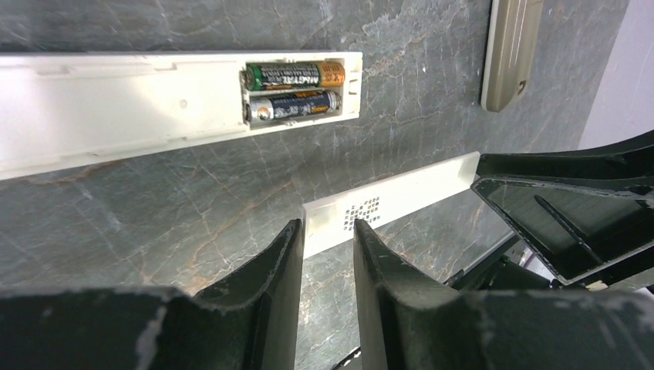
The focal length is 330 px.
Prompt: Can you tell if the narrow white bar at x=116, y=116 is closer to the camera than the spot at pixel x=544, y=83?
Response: Yes

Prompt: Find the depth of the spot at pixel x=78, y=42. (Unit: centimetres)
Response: Roughly 10.0 cm.

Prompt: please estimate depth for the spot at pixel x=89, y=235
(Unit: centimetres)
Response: 12.0 cm from the camera.

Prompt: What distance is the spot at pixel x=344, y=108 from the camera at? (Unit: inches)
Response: That's 5.8 in.

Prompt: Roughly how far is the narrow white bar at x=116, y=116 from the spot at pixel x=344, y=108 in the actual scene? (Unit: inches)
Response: Roughly 3.4 in in a straight line.

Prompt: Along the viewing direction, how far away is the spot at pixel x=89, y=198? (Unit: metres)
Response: Looks like 0.116 m.

